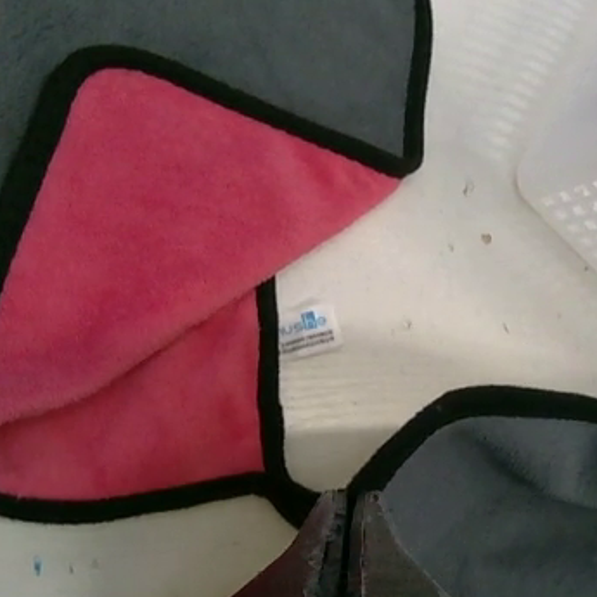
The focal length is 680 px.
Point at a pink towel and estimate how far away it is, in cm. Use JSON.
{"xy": [102, 391], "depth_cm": 23.4}
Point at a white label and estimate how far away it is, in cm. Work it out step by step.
Location: (307, 327)
Edge pixels: (278, 336), (336, 323)
Size in pixels = sqrt((336 - 278)^2 + (336 - 323)^2) = 59 px
True size ≈ 2.5 cm
Depth = focal length * true size / size in pixels = 680 * 2.5 / 59 = 28.8 cm
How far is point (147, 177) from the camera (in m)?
0.25
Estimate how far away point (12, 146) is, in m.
0.23
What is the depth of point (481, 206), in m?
0.35
